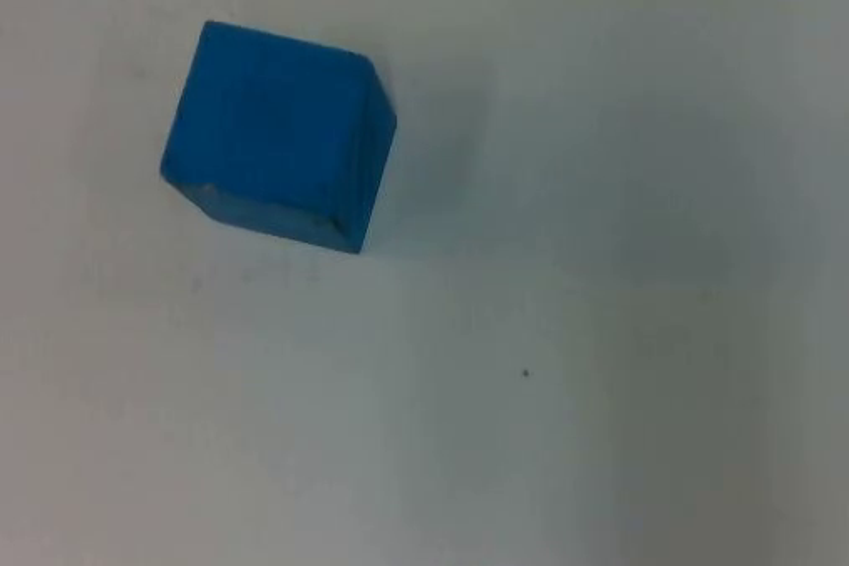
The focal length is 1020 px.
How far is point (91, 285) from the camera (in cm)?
34.2
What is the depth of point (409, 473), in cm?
33.0
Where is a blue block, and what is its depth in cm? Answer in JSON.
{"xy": [285, 121], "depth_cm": 29.5}
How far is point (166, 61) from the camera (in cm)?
35.2
